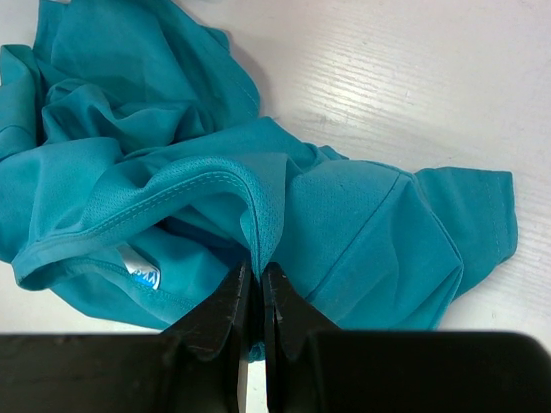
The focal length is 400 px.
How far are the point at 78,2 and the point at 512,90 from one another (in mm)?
300

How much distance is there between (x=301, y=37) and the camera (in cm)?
26.9

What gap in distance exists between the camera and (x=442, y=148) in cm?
24.3

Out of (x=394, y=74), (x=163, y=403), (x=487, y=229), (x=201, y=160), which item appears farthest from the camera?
(x=394, y=74)

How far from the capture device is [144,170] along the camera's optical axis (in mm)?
186

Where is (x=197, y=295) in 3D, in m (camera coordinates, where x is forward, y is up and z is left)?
(0.188, -0.043, 0.038)

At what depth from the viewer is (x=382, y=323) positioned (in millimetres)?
209

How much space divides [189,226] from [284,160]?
5.9cm

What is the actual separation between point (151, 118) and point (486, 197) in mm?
201

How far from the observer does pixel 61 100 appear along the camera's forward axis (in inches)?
9.95

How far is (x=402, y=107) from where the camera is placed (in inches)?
9.85

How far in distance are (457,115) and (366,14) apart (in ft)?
0.287

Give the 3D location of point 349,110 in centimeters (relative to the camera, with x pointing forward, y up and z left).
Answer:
(25.9, 6.2, -4.8)

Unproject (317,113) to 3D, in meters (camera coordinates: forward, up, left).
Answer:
(0.265, 0.062, -0.028)

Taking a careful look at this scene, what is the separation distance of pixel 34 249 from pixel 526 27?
0.289m

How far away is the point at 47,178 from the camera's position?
0.208 m

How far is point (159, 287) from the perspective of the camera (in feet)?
0.633

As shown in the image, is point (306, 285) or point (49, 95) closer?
point (306, 285)

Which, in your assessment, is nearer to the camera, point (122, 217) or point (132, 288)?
point (122, 217)

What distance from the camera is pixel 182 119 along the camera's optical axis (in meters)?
0.250

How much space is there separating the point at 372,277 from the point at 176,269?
0.306ft

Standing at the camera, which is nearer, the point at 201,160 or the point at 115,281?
the point at 201,160

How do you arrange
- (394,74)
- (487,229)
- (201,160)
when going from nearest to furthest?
(201,160), (487,229), (394,74)
